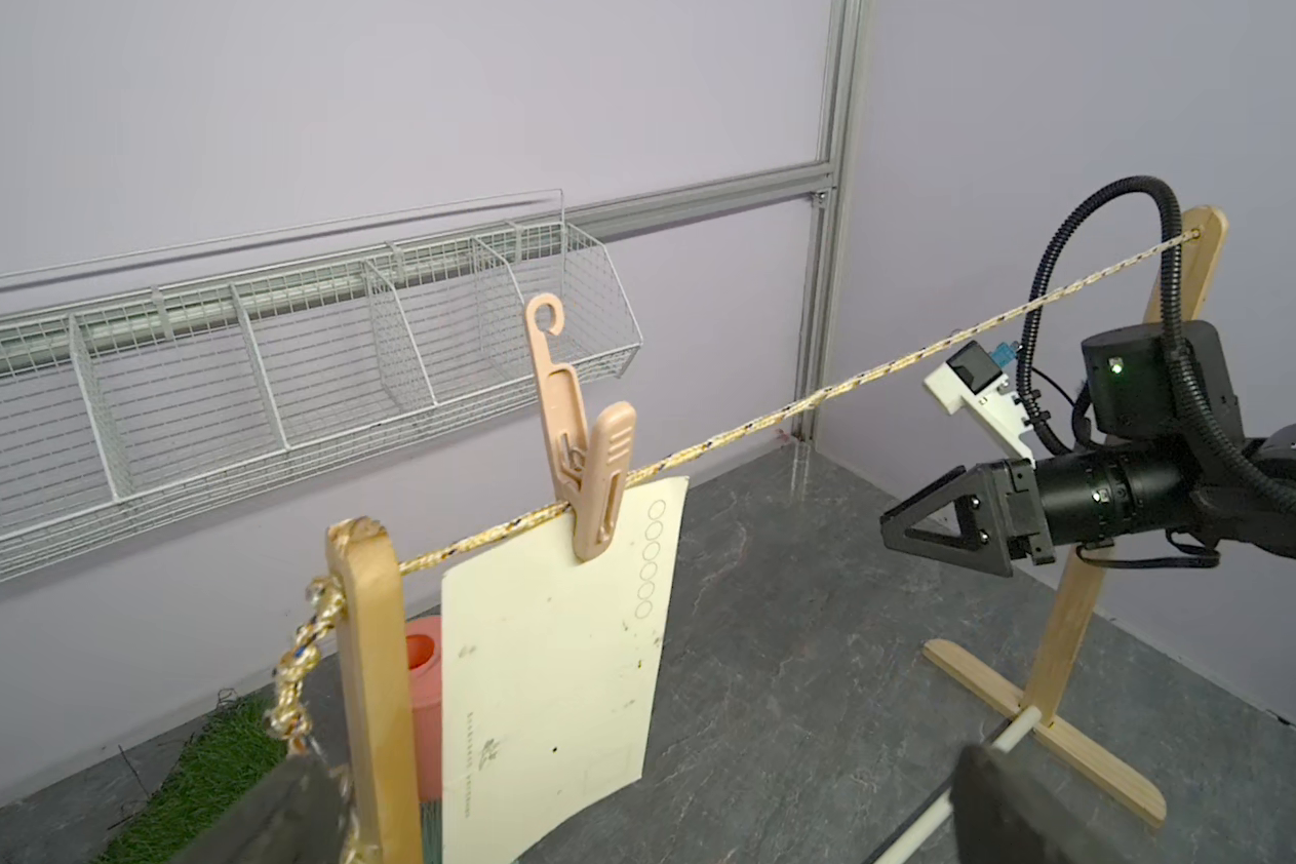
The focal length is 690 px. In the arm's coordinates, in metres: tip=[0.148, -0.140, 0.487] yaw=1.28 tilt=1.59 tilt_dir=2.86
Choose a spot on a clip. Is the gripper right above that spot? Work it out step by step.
Clip: pixel (585, 454)
Spot straight below the gripper: below the picture
Offset right in the picture ≈ -0.014 m
Offset up in the picture ≈ 0.112 m
Picture right, in the arm's axes = (cos(yaw), sin(yaw)) = (cos(1.28), sin(1.28)) = (0.287, 0.958)
Picture up, in the arm's axes = (-sin(yaw), cos(yaw)) = (-0.958, 0.287)
Move = offset right × picture right + offset up × picture up = -0.014 × (0.287, 0.958) + 0.112 × (-0.958, 0.287) = (-0.111, 0.019) m
Goal = tip + move = (0.148, -0.140) + (-0.111, 0.019) = (0.037, -0.121) m
Distance to move = √((-0.111)² + 0.019²) = 0.113 m
Lined up (within 0.02 m)? 0.113 ≥ 0.02, so no
